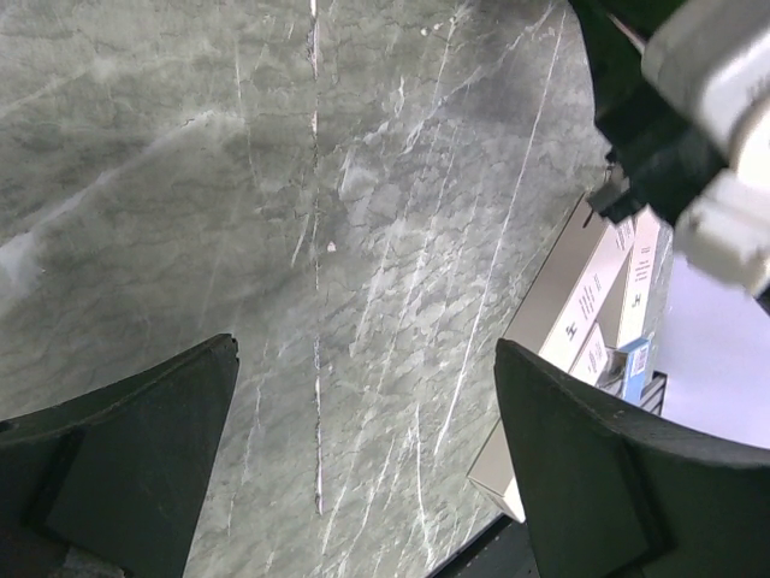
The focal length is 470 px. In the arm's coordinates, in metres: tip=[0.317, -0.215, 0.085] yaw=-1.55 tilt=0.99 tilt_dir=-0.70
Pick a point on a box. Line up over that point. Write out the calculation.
Box: at (555, 318)
Going straight down, the gripper lands at: (247, 307)
Error right in the image ≈ 0.225 m
Error up in the image ≈ -0.039 m
Image right, in the arm's axes = (cos(yaw), sin(yaw)) = (cos(-1.55), sin(-1.55)) = (0.021, -1.000)
Image up, in the arm's axes = (-sin(yaw), cos(yaw)) = (1.000, 0.021)
Move = error right * image right + error up * image up = 0.225 * (0.021, -1.000) + (-0.039) * (1.000, 0.021) = (-0.034, -0.226) m
New position = tip + move = (0.317, -0.215) + (-0.034, -0.226) = (0.283, -0.441) m
Distance to move = sqrt((-0.034)^2 + (-0.226)^2) = 0.229 m
Already lined up (within 0.02 m)? 0.229 >= 0.02, so no
